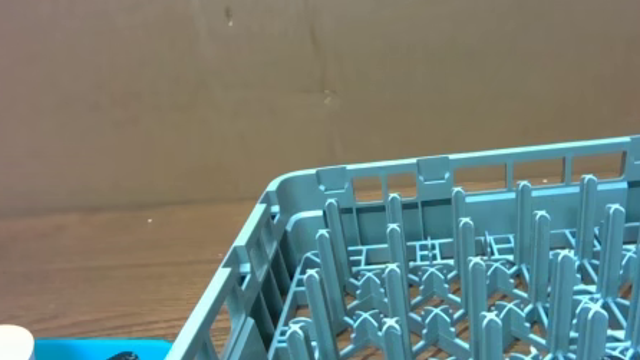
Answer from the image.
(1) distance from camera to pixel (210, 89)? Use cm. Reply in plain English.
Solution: 63.7 centimetres from the camera.
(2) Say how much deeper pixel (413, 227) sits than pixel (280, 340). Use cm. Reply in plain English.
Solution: I'd say 8.4 centimetres.
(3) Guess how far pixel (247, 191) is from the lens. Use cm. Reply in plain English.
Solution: Looks like 68.3 centimetres.
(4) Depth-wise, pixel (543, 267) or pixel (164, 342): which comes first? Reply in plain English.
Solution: Pixel (543, 267) is in front.
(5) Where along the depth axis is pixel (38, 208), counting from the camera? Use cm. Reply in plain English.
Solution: 78.2 centimetres from the camera.
